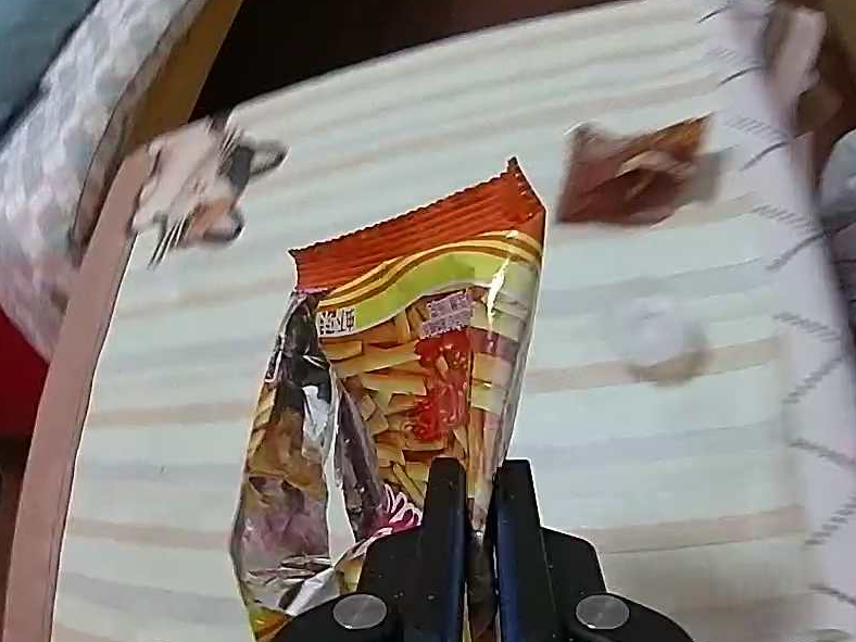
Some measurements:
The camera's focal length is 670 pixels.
Prompt: Suppose the picture is shown in a mirror. Does the brown wrapper then appear on the right?
A: yes
B: no
Response: B

Prompt: If the brown wrapper were pushed a little toward the right edge of the frame, would it get farther from the centre?
A: no
B: yes
Response: B

